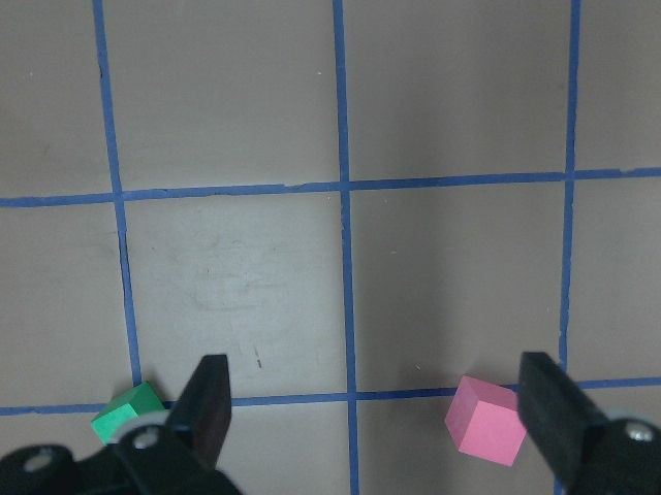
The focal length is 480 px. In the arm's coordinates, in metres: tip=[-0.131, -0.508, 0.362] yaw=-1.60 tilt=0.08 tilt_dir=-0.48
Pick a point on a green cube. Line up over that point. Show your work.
Green cube: at (140, 399)
Going straight down, the gripper lands at: (345, 237)
Offset right in the image ≈ -0.219 m
Offset up in the image ≈ -0.166 m
Image right, in the arm's axes = (cos(yaw), sin(yaw)) = (cos(-1.60), sin(-1.60)) = (-0.029, -1.000)
Image up, in the arm's axes = (-sin(yaw), cos(yaw)) = (1.000, -0.029)
Move = offset right × image right + offset up × image up = -0.219 × (-0.029, -1.000) + (-0.166) × (1.000, -0.029) = (-0.160, 0.224) m
Target = tip + move = (-0.131, -0.508) + (-0.160, 0.224) = (-0.291, -0.284) m
Length of the move = √((-0.160)² + 0.224²) = 0.275 m
Lined up before moving (within 0.02 m)? 0.275 ≥ 0.02, so no
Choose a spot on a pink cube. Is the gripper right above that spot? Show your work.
Pink cube: at (485, 427)
Going straight down, the gripper lands at: (345, 237)
Offset right in the image ≈ 0.139 m
Offset up in the image ≈ -0.189 m
Image right, in the arm's axes = (cos(yaw), sin(yaw)) = (cos(-1.60), sin(-1.60)) = (-0.029, -1.000)
Image up, in the arm's axes = (-sin(yaw), cos(yaw)) = (1.000, -0.029)
Move = offset right × image right + offset up × image up = 0.139 × (-0.029, -1.000) + (-0.189) × (1.000, -0.029) = (-0.193, -0.134) m
Target = tip + move = (-0.131, -0.508) + (-0.193, -0.134) = (-0.324, -0.642) m
Length of the move = √((-0.193)² + (-0.134)²) = 0.235 m
Lined up (within 0.02 m)? 0.235 ≥ 0.02, so no
